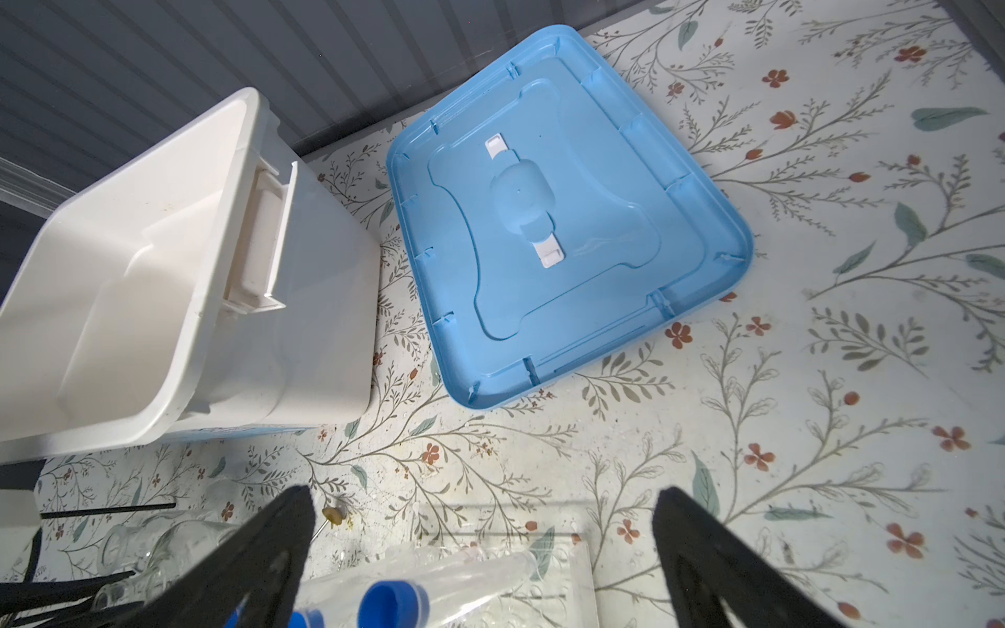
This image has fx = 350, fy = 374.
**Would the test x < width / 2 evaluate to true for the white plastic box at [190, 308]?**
Yes

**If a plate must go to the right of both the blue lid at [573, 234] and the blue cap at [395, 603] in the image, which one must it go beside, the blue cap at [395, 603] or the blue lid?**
The blue lid

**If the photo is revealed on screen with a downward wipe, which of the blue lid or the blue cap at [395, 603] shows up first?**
The blue lid

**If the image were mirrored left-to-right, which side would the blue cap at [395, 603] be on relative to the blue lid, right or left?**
Right

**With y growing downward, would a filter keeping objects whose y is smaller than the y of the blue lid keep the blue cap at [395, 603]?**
No

